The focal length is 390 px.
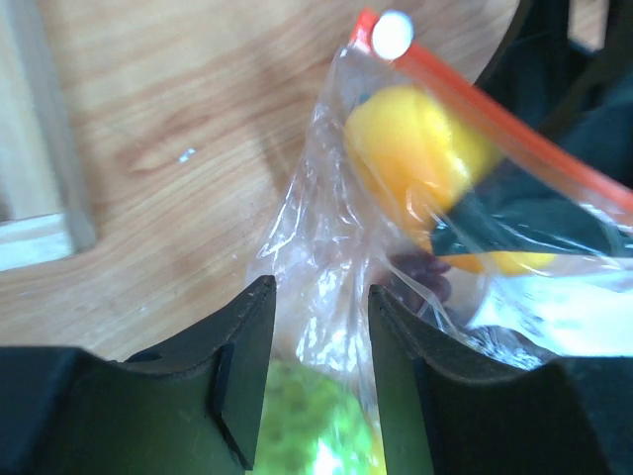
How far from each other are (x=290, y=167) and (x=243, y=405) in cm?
14.8

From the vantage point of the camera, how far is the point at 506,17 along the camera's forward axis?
0.903ft

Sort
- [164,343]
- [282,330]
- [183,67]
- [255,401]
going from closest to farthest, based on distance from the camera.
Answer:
[164,343], [255,401], [183,67], [282,330]

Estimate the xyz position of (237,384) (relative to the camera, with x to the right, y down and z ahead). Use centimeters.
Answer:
(-1.9, 3.3, 8.8)

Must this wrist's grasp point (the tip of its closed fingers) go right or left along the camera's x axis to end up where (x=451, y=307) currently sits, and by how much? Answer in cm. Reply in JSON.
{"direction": "right", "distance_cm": 6.2}

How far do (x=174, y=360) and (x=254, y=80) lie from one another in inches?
6.97

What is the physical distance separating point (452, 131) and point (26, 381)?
0.152 meters

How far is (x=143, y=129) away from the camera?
0.189 metres

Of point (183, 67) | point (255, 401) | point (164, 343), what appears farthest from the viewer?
point (183, 67)

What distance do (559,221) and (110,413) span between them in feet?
0.506

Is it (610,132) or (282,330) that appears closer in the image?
(610,132)

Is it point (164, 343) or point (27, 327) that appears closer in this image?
point (164, 343)

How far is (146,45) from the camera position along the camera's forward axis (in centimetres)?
18.8

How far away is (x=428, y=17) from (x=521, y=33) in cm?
9.3

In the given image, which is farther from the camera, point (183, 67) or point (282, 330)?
point (282, 330)

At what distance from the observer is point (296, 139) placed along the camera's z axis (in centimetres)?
21.9

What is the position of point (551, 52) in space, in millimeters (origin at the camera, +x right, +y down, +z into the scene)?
(107, -88, 179)

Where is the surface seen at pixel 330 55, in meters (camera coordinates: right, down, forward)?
(0.005, -0.108, 0.225)

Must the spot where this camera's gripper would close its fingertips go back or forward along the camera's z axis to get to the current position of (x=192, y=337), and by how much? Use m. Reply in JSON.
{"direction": "back", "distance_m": 0.063}

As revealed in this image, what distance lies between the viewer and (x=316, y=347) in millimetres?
220

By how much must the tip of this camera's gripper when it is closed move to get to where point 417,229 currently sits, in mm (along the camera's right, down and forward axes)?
(42, -24, 20)

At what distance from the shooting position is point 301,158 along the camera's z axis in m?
0.221

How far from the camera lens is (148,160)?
19.1cm

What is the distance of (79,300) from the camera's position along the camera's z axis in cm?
18.2

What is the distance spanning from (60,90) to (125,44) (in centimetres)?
3.7

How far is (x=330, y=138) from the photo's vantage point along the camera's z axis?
0.224 metres

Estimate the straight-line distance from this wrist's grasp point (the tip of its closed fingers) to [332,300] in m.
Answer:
0.075
